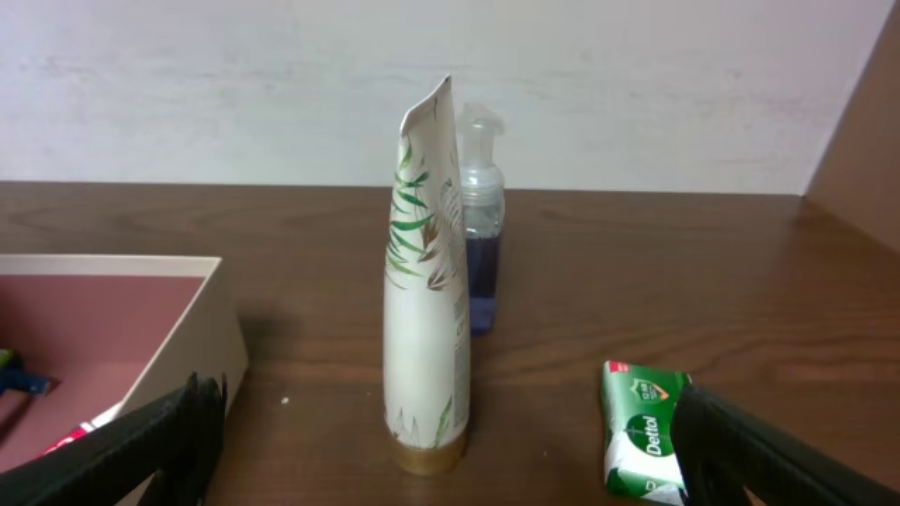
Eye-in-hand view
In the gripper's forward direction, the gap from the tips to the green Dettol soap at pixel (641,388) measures 15.7 cm.
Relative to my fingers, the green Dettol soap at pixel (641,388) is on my right.
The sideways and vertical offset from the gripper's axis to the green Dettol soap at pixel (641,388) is 12.4 cm to the right and 12.9 cm down.
